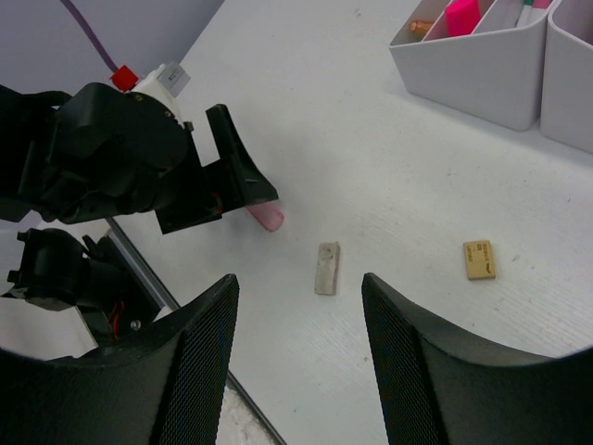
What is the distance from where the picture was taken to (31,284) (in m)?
0.39

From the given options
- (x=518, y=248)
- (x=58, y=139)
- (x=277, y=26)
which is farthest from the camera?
(x=277, y=26)

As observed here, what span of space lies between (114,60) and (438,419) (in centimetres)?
75.2

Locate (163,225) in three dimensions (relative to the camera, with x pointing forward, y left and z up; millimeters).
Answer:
(394, 152, 3)

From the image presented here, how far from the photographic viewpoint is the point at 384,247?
37.1cm

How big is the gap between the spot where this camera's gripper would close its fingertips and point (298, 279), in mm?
258

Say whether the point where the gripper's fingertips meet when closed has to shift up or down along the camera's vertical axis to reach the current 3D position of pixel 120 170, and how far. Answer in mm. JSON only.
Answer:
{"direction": "up", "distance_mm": 56}

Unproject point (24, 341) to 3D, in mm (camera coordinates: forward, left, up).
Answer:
(603, 468, -190)

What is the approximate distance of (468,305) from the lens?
1.040 feet

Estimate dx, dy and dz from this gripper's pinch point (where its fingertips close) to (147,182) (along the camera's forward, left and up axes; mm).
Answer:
(107, 109, 50)

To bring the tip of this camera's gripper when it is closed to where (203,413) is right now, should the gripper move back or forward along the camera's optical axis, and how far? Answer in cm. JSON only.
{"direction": "back", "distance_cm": 5.2}

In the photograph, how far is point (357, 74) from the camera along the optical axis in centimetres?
46.0

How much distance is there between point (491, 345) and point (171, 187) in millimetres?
302

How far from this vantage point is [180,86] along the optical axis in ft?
1.20

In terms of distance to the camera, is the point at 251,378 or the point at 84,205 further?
the point at 251,378

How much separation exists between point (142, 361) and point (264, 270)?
14.43 inches

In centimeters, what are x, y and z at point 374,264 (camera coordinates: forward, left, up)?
(36.9, -7.2, -3.7)

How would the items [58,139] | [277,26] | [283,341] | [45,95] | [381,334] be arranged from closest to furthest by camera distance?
[381,334]
[58,139]
[45,95]
[283,341]
[277,26]

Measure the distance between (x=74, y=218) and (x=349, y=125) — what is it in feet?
1.01

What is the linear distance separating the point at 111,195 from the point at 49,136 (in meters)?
0.05

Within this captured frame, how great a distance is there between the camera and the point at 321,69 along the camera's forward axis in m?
0.49

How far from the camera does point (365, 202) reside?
0.40 metres

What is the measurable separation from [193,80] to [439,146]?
1.479 feet

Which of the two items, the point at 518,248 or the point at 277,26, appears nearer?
the point at 518,248

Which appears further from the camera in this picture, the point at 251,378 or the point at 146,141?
the point at 251,378

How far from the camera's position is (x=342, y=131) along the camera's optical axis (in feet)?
1.45

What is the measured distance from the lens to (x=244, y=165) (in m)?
0.36
